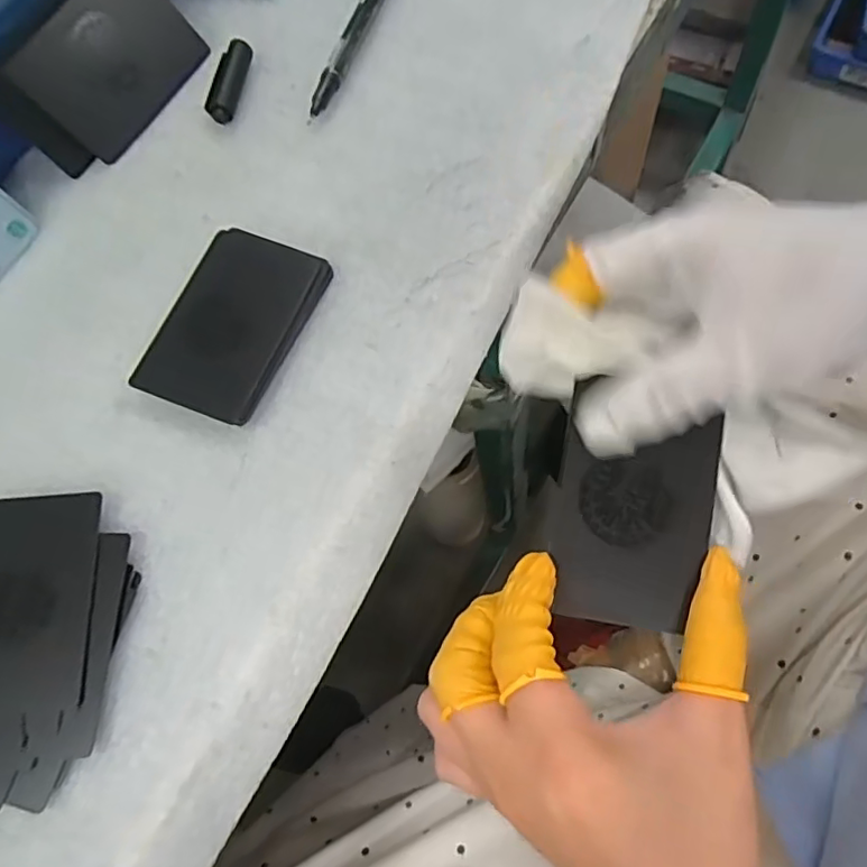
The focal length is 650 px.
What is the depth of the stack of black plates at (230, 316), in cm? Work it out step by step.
Endpoints: (281, 244), (184, 408)
True size ≈ 8.6 cm
Size in pixels = √((281 − 184)² + (408 − 244)²) = 191 px
Distance = focal length × true size ÷ size in pixels = 650 × 8.6 ÷ 191 = 29.3 cm
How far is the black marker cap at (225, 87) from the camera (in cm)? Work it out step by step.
Endpoints: (243, 40), (216, 123)
True size ≈ 4.4 cm
Size in pixels = √((243 − 216)² + (123 − 40)²) = 87 px
Distance = focal length × true size ÷ size in pixels = 650 × 4.4 ÷ 87 = 32.9 cm
